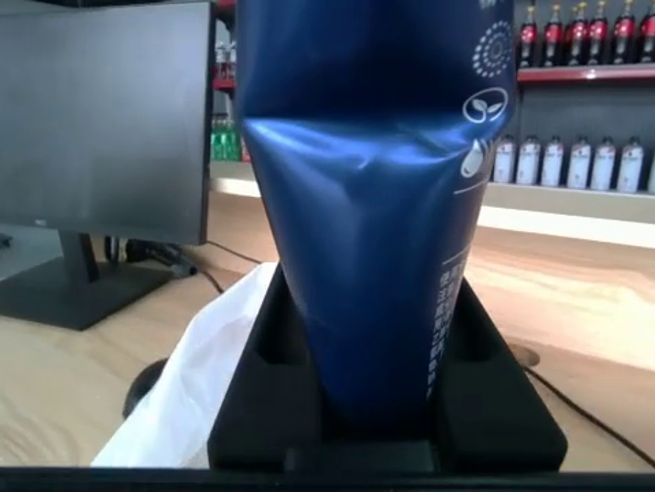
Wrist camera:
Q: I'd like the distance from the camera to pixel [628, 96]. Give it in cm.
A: 153.9 cm
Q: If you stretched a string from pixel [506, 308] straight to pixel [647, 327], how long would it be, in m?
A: 0.138 m
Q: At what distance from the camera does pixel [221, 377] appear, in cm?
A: 37.0 cm
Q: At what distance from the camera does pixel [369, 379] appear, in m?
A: 0.071 m
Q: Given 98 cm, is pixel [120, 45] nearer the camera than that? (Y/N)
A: Y
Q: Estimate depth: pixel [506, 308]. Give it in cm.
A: 52.7 cm
